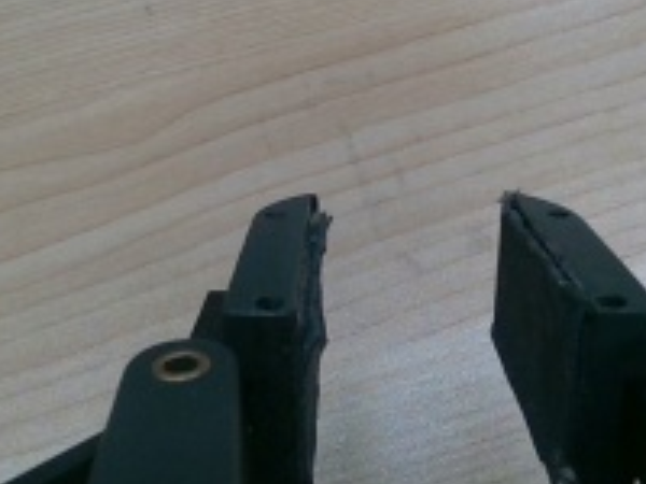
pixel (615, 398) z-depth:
0.076 meters
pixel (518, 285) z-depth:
0.095 meters
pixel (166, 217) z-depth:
0.166 meters
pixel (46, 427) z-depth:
0.146 meters
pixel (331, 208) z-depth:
0.163 meters
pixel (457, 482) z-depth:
0.133 meters
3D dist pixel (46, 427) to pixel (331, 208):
0.076 meters
